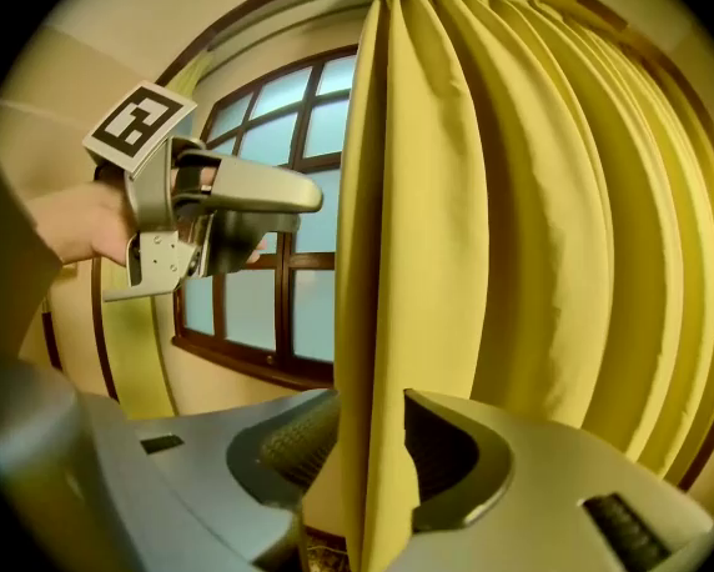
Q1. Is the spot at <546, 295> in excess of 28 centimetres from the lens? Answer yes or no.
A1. No

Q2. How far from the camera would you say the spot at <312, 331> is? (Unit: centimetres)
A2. Around 45.0 centimetres.

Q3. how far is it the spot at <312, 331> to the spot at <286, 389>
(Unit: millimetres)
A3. Just about 180 millimetres.

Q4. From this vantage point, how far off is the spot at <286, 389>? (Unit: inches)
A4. Depth: 17.8 inches.

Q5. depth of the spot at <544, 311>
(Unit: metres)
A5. The depth is 0.154 metres.

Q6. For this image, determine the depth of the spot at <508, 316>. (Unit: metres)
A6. It's roughly 0.173 metres from the lens.

